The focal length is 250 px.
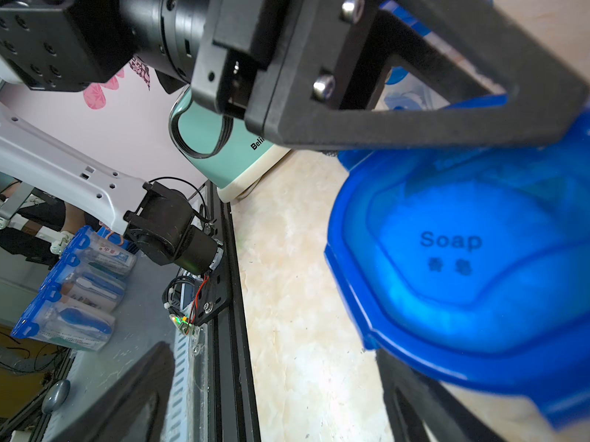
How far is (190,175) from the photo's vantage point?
2.149 ft

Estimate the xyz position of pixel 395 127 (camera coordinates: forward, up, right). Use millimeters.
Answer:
(78, 27, 30)

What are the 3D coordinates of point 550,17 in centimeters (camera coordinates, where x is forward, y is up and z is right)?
(28.9, 20.7, 27.8)

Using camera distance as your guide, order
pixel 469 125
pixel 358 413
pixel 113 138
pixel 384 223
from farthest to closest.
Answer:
pixel 113 138 > pixel 358 413 > pixel 384 223 > pixel 469 125

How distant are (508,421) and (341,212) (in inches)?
6.15

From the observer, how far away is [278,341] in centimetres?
27.0

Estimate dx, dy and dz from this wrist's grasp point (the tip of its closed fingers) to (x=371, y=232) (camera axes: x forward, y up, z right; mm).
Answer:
(4, 44, 37)

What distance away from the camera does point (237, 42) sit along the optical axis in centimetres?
7.5

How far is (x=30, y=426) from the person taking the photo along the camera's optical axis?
1.617ft

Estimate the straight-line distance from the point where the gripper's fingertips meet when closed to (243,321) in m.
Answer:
0.24

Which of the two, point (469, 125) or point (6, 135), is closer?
point (469, 125)

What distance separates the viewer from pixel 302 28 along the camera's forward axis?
0.07 m

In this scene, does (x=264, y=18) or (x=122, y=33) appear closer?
(x=264, y=18)

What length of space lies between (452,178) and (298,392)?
217 millimetres

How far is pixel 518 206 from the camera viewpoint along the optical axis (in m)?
0.08

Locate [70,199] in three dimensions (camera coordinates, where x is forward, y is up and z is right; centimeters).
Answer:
(28.1, 2.5, -27.6)

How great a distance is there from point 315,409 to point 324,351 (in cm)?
4.2

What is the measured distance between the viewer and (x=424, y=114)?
0.08 m

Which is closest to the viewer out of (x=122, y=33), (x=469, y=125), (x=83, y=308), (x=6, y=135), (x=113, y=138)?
(x=469, y=125)

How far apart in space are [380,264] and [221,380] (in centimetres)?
27.3

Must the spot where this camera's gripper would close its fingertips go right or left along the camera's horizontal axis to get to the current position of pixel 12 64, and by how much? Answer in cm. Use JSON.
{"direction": "left", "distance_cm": 17.5}

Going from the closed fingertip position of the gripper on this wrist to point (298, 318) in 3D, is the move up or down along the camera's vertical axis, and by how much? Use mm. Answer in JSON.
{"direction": "down", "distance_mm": 50}

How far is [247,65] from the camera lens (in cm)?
8.3

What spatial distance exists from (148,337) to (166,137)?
0.43 m

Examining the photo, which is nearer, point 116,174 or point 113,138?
point 116,174

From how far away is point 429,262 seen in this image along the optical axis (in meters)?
0.09

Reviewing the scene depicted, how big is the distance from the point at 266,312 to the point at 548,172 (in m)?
0.27
